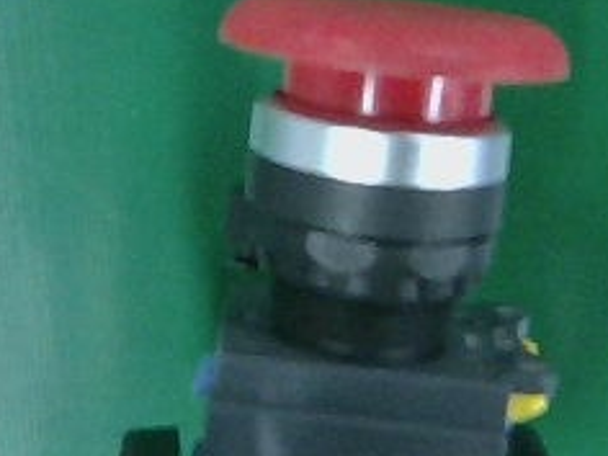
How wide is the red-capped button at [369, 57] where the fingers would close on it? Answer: Best guess: 0.6 inches.
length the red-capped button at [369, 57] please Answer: around 1.5 inches
